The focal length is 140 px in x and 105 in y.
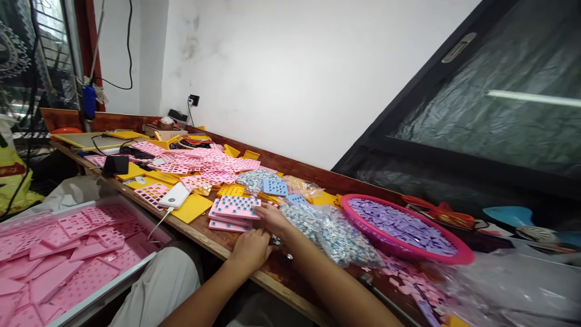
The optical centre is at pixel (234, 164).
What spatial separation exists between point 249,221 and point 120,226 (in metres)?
0.559

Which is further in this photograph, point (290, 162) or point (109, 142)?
point (290, 162)

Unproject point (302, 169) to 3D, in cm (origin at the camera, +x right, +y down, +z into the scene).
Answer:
(41.8, 4.3, 88.4)

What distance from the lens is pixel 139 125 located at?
102.8 centimetres

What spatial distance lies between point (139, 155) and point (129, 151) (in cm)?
5.7

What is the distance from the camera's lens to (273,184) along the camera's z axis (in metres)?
0.701

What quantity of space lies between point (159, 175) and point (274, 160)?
655mm

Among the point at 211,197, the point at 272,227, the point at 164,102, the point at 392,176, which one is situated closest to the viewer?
the point at 272,227

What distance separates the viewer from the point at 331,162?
0.903 metres

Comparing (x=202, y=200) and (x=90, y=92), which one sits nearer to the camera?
(x=202, y=200)

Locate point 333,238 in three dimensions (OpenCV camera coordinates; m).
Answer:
(0.330, 0.329, 0.479)

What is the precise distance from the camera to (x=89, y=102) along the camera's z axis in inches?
25.98

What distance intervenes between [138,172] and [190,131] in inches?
26.04

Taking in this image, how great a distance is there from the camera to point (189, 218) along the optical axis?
443mm

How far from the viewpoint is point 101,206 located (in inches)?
25.00

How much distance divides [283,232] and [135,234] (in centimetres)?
58.4

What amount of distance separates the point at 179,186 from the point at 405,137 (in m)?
1.204

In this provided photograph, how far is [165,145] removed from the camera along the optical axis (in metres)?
0.785

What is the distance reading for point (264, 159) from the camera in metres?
0.958

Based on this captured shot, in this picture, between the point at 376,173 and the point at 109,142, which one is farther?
the point at 376,173

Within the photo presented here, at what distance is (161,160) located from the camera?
2.291ft

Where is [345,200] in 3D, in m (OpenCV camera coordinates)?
(0.459, 0.202, 0.596)

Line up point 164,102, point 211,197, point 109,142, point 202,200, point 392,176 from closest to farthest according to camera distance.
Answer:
point 202,200 → point 211,197 → point 109,142 → point 392,176 → point 164,102
